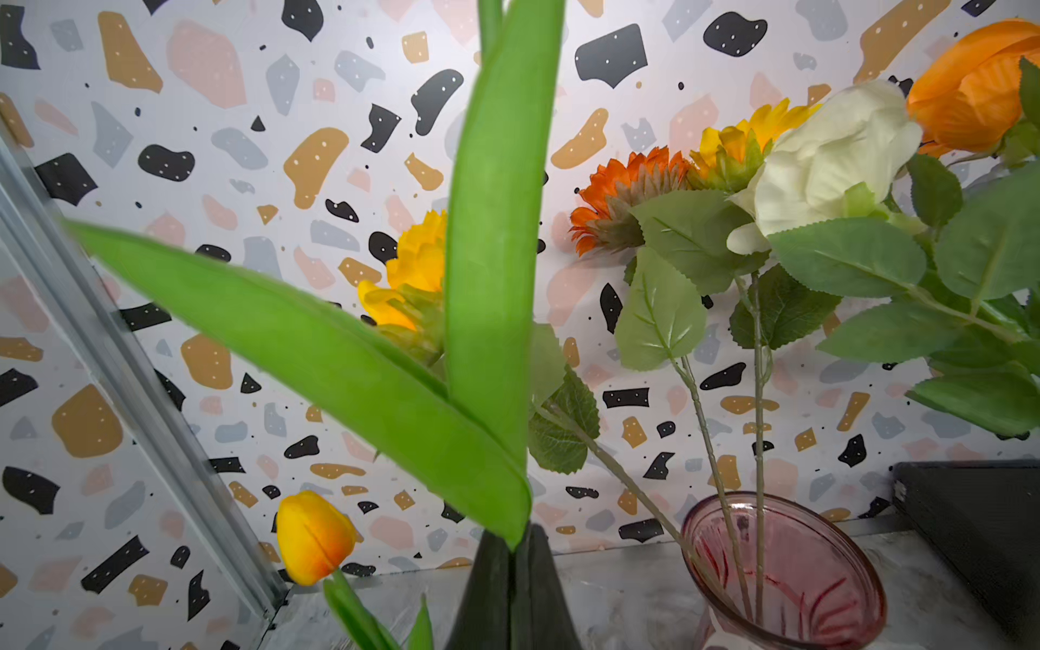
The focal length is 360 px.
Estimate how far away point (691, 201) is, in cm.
23.7
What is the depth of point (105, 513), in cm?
37.9
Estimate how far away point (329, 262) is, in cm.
34.2
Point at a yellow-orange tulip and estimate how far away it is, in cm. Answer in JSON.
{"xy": [316, 529], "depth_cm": 18.6}
